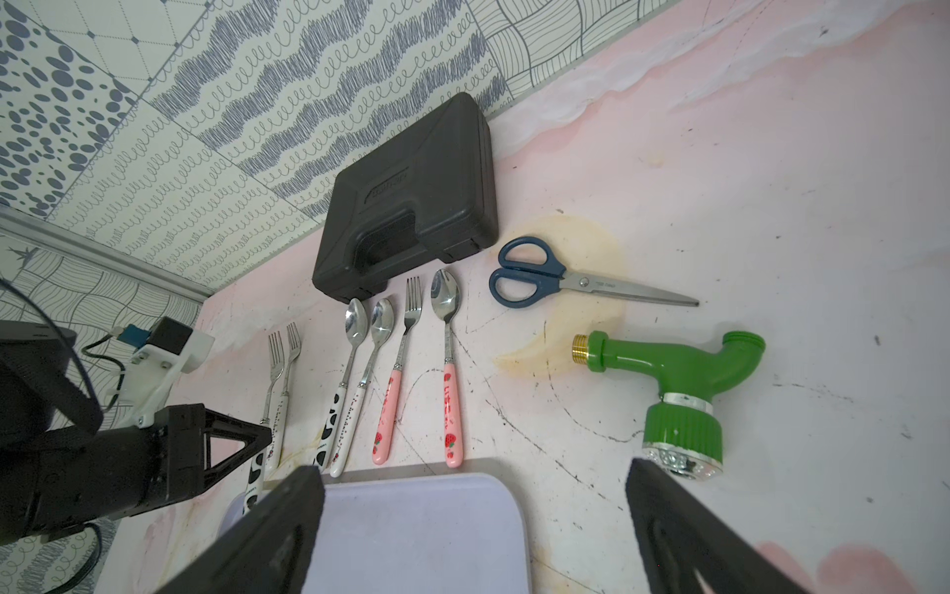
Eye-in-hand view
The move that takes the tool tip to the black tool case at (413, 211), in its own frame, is six centimetres left, zero centimetres up and twenty-nine centimetres forward.
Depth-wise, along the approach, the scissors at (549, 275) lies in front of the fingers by twenty-one centimetres.
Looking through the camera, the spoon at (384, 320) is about thirty-eight centimetres away.
